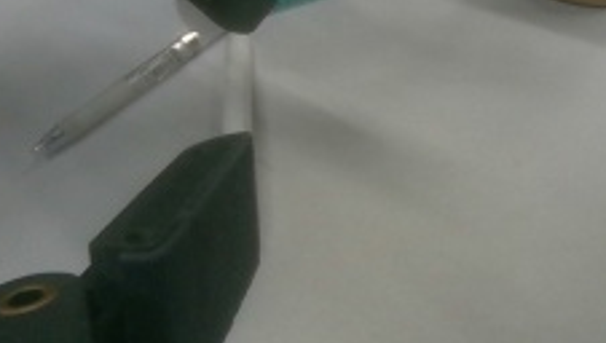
Input: Find the distance between pixel (210, 204) and the camera. (Unit: cm) A rough figure will do. Return JSON.
Output: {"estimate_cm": 8}
Input: Find the distance between pixel (81, 196) and the camera. (Unit: cm) A rough figure will do. Return JSON.
Output: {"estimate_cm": 28}
Input: Find the distance between pixel (22, 304) and the camera. (Unit: cm) A rough figure will do. Return JSON.
Output: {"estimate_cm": 7}
Input: Find the distance between pixel (430, 68) and the camera. (Unit: cm) A rough figure will do. Return JSON.
Output: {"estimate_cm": 26}
Input: Find the distance between pixel (213, 293) and the camera. (Unit: cm) A rough figure will do. Return JSON.
Output: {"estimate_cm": 8}
